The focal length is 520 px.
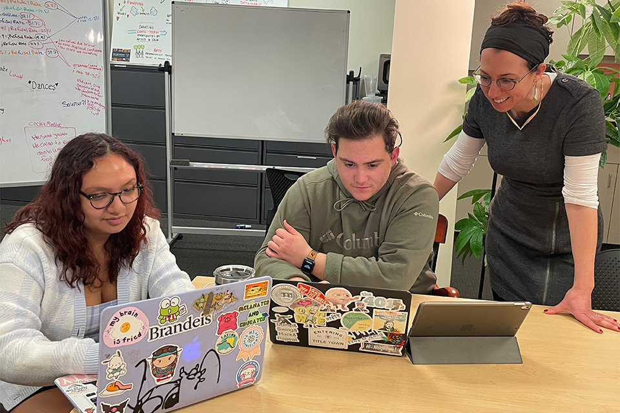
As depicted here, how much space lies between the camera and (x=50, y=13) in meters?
3.08

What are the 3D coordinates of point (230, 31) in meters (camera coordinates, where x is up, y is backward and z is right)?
(1.21, -3.61, -0.55)

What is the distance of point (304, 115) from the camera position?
3750 millimetres

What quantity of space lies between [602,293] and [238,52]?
2.77 metres

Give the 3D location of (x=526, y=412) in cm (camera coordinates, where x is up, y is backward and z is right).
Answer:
(-40, -103, 42)

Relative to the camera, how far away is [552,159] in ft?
5.05

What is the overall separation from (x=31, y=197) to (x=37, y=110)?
2.38 metres

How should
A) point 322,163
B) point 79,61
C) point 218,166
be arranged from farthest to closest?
point 322,163 → point 218,166 → point 79,61

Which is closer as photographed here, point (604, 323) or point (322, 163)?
point (604, 323)

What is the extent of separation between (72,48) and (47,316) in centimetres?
251

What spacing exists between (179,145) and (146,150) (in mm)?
381

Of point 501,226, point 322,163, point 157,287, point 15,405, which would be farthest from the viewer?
point 322,163

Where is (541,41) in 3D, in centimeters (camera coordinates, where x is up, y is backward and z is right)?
(46, -146, 64)

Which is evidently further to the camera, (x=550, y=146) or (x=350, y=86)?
(x=350, y=86)

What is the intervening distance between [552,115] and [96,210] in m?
1.27

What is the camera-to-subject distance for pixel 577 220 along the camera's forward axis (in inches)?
58.1

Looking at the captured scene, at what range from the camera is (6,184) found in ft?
10.0

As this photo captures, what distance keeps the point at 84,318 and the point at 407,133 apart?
5.75ft

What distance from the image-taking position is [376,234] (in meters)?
1.54

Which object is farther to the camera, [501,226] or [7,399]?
[501,226]

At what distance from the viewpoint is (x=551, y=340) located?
134cm

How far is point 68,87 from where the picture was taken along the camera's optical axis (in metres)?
3.26

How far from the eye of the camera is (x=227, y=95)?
370cm
